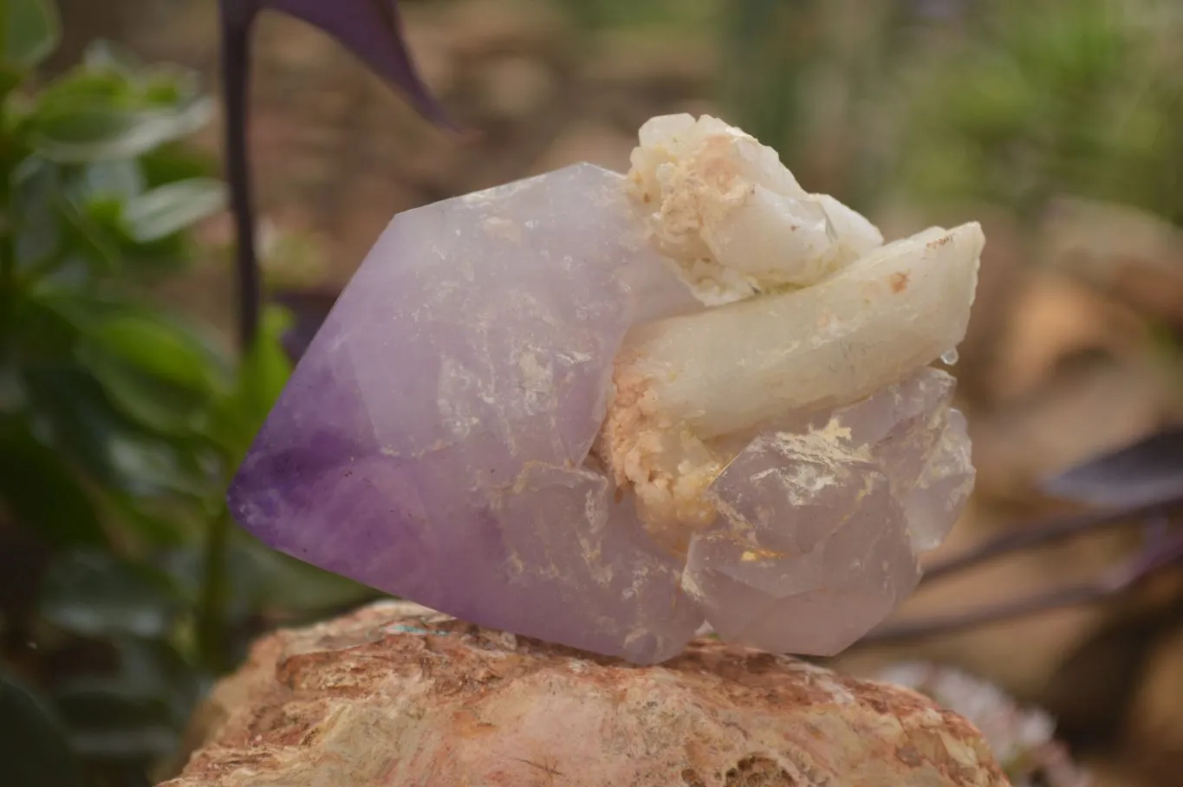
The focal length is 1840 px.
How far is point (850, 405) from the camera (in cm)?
22.2
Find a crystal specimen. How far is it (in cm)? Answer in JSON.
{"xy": [632, 406], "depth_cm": 22.1}
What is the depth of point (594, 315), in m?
0.222
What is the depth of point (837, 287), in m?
0.220
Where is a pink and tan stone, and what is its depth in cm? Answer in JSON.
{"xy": [557, 719], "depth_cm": 20.7}
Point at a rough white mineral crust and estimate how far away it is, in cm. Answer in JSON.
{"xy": [737, 212], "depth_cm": 21.6}
